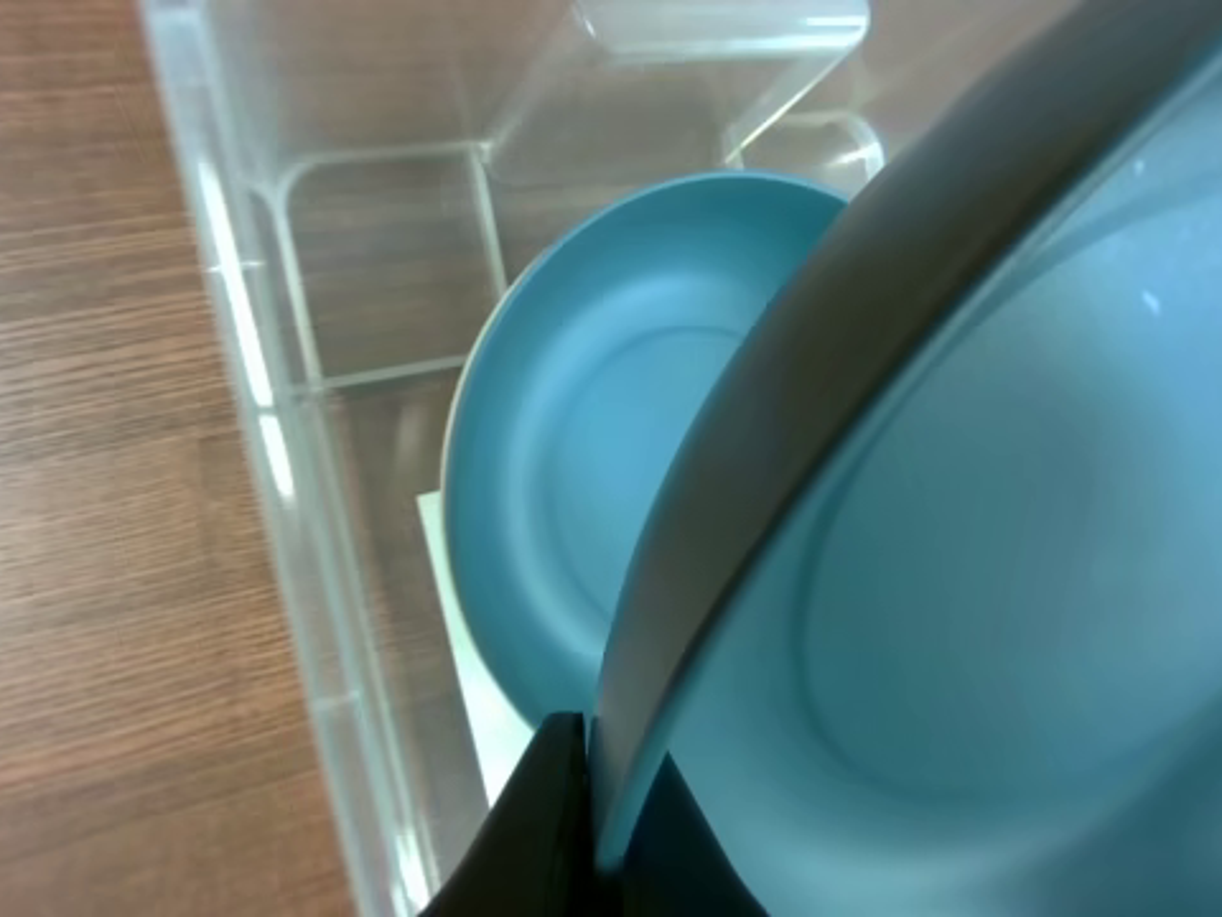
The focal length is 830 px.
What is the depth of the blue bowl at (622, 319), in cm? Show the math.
Physical size: about 16.2 cm
Edge pixels: (476, 640), (711, 174)
Size in pixels = sqrt((711 - 476)^2 + (640 - 174)^2) = 522 px
Distance = focal length * physical size / size in pixels = 830 * 16.2 / 522 = 25.8 cm
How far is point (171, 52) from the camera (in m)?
0.144
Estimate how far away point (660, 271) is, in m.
0.271
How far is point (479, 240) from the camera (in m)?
0.295
